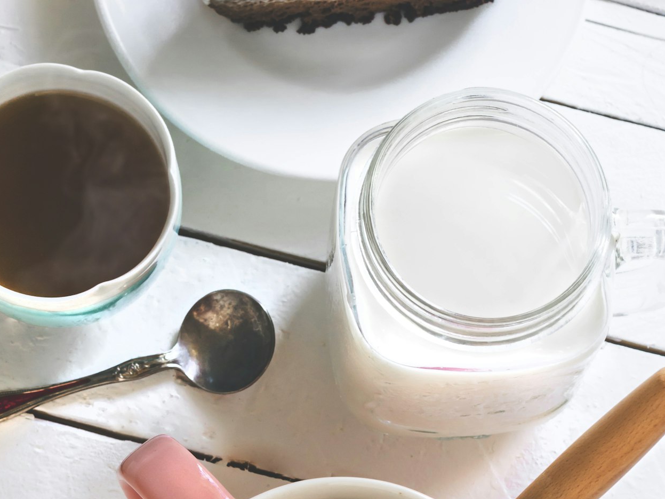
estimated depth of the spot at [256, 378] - 46.9 centimeters
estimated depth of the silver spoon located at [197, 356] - 46.5 centimeters
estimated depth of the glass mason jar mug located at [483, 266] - 41.2 centimeters
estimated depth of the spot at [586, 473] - 35.3 centimeters
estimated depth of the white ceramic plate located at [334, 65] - 48.0 centimeters
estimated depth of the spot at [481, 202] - 42.0 centimeters
